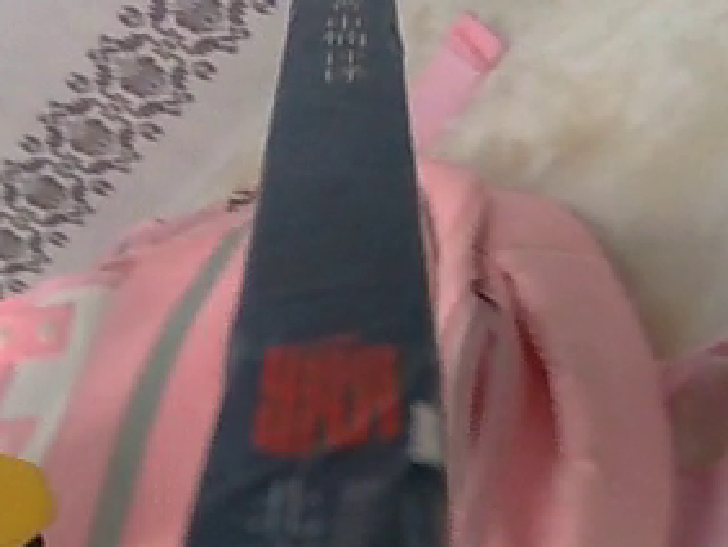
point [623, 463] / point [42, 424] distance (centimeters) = 20.8
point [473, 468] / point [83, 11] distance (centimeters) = 47.5
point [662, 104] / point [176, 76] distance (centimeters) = 37.1
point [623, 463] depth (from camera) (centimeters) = 27.2
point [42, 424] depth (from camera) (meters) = 0.363
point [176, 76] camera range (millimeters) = 671
